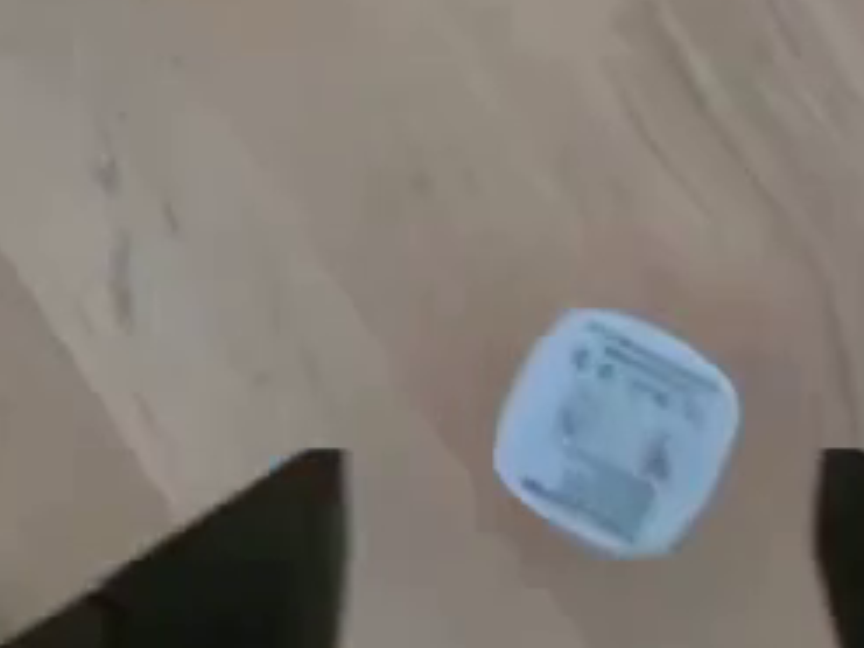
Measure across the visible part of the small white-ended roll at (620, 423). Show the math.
Physical size ~ 3.0 cm
Opposite edges: (567, 531), (667, 330)
Size in the image = sqrt((667 - 567)**2 + (531 - 330)**2) = 225 px
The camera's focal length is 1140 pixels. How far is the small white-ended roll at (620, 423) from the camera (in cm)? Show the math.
Distance from the camera = focal length * physical size / size in the image = 1140 * 3.0 / 225 = 15.2 cm
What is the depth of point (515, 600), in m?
0.181
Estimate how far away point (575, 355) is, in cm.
15.5
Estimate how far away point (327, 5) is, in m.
0.182
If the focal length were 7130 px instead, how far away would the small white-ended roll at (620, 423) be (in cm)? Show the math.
Distance from the camera = focal length * physical size / size in the image = 7130 * 3.0 / 225 = 95.1 cm
